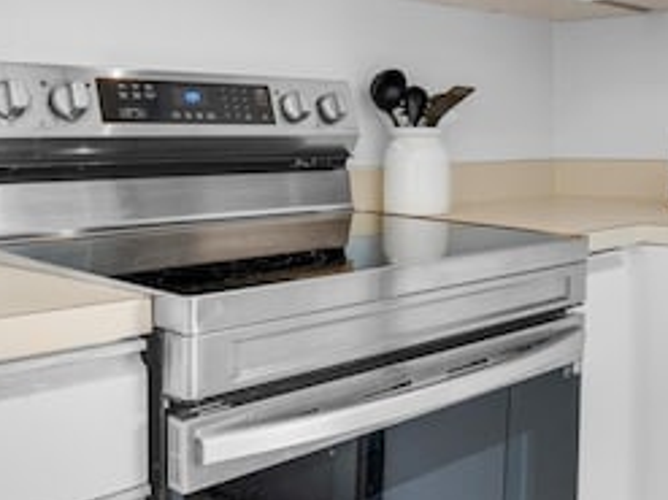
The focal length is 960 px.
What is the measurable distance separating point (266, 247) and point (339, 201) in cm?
48

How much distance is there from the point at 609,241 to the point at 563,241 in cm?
19

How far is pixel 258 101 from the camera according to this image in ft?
5.97

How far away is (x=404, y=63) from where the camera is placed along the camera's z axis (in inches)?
86.0

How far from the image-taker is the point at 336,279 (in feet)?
3.98

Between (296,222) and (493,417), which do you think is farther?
(296,222)

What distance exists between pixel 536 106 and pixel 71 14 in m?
1.30

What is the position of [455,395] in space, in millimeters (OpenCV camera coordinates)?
(175, 205, 1372)

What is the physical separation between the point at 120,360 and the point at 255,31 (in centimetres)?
101

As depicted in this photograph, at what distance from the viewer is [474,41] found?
2.36 metres

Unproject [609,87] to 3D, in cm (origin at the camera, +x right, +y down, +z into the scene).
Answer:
(74, -43, 247)

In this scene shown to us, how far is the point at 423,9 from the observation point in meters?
2.22

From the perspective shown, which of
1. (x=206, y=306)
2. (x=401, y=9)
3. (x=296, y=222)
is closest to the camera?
(x=206, y=306)

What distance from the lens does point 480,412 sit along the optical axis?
1.46 metres

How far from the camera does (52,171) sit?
5.26 feet

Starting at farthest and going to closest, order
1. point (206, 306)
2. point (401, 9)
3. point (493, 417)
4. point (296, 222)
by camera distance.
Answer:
point (401, 9) → point (296, 222) → point (493, 417) → point (206, 306)

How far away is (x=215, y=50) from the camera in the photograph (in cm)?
188

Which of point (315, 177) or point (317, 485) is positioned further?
point (315, 177)

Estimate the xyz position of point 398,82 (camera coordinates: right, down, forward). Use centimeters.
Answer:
(14, -37, 208)

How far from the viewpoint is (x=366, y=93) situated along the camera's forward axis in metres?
2.12

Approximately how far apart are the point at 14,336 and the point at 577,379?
97cm

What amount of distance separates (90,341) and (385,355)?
403 millimetres

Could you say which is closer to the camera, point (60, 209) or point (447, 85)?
point (60, 209)
